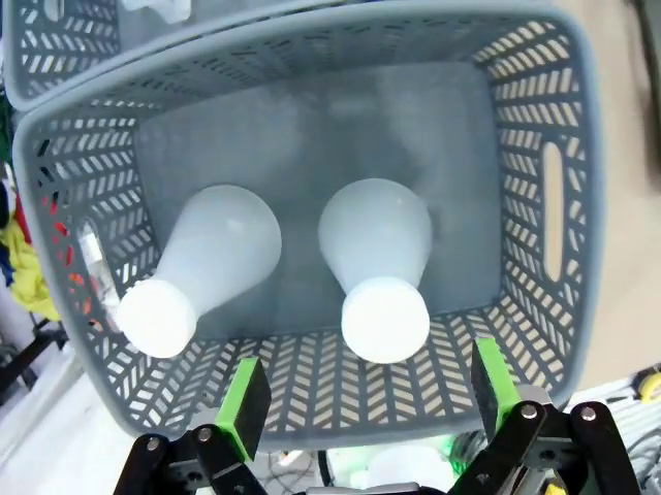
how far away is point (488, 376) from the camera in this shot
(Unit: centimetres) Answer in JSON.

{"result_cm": 10.8}

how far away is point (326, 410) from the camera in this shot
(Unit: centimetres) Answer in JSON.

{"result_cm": 22.7}

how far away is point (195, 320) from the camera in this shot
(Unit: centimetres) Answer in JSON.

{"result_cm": 17.5}

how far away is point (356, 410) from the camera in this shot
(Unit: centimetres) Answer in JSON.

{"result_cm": 22.3}

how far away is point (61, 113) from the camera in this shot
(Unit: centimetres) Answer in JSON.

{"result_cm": 15.8}

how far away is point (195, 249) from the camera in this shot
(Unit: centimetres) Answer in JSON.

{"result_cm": 19.9}

